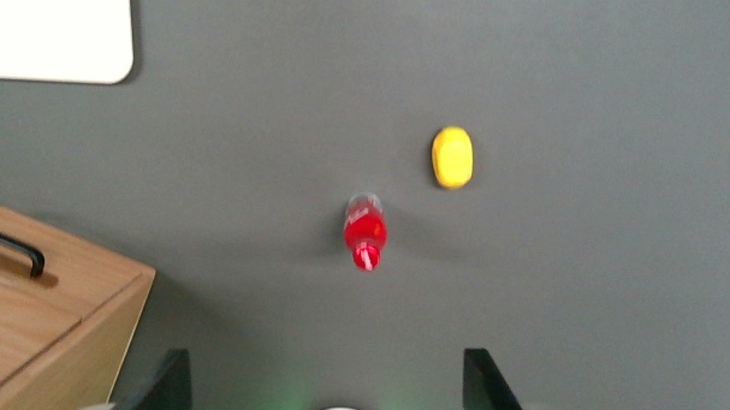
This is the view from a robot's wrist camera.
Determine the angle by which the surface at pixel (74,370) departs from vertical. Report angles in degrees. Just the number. 1
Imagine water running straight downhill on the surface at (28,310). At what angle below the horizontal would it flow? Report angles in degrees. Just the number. 89
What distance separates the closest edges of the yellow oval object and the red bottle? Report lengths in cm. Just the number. 8.1
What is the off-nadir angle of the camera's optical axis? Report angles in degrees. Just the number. 15
